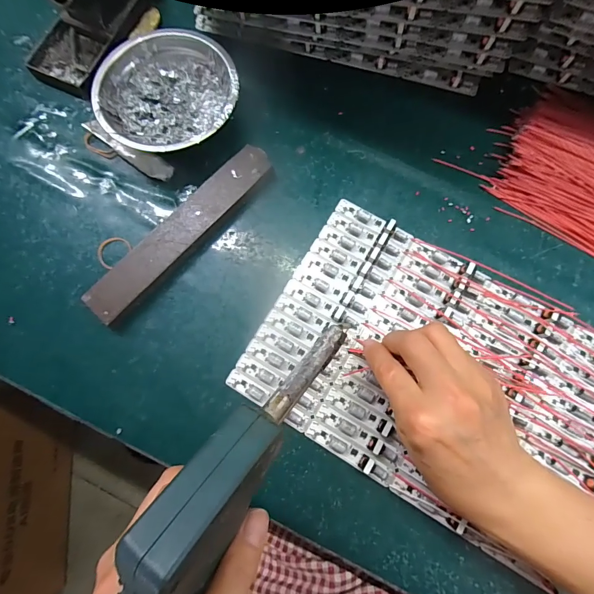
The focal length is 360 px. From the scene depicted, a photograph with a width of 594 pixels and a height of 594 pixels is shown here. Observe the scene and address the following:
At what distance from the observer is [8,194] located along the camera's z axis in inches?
13.17

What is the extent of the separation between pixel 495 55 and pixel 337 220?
0.20 m

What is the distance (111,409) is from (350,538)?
0.700 feet

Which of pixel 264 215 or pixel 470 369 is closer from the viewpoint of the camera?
pixel 470 369

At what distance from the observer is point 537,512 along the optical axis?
210 mm

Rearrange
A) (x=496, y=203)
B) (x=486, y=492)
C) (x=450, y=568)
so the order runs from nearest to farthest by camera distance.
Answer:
(x=486, y=492)
(x=450, y=568)
(x=496, y=203)

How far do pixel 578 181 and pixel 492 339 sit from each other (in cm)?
16.2

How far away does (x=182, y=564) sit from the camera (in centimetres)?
14.0

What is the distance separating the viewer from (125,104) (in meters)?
0.34

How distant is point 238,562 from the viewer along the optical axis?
0.18 meters

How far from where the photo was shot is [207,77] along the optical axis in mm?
350

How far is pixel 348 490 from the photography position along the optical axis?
0.907ft

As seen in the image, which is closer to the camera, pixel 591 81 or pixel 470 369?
pixel 470 369

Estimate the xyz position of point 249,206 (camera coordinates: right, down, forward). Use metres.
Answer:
(-0.044, -0.084, 0.335)

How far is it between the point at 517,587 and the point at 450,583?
1.84 inches

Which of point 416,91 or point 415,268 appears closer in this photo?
point 415,268

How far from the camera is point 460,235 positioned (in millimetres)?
322

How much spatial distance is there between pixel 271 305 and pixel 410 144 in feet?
0.66

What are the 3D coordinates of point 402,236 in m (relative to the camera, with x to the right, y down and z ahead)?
(0.093, -0.053, 0.317)

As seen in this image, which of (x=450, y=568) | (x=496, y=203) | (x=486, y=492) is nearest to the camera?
(x=486, y=492)

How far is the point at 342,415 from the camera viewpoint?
286 millimetres

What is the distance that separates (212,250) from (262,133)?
0.13 meters

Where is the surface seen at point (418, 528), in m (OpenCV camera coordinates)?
(0.091, 0.173, 0.270)
